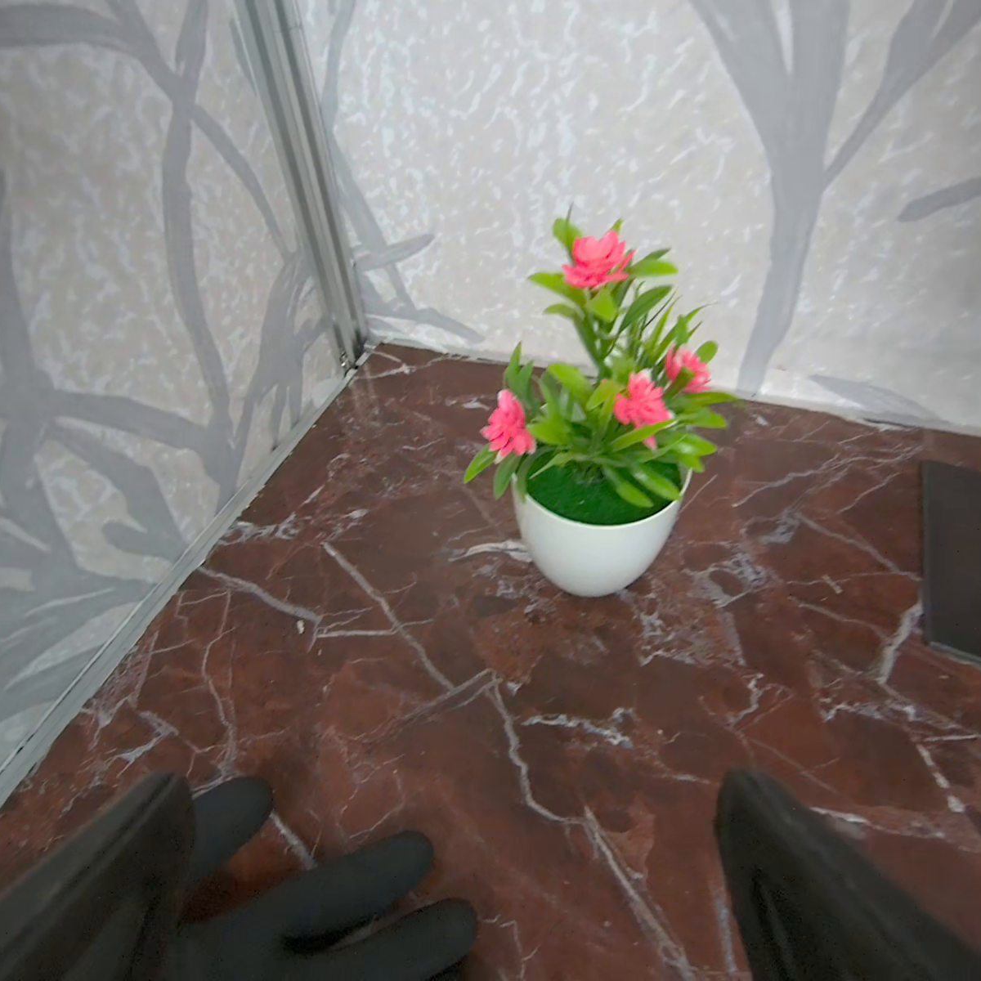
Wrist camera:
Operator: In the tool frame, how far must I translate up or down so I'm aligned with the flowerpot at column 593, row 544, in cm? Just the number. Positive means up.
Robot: -6.1
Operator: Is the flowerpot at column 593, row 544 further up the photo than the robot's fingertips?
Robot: yes
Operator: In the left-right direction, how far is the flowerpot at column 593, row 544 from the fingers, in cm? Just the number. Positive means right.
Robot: 7.2
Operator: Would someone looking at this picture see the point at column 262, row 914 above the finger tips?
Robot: no
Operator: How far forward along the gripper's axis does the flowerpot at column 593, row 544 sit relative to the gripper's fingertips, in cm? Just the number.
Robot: 17.3
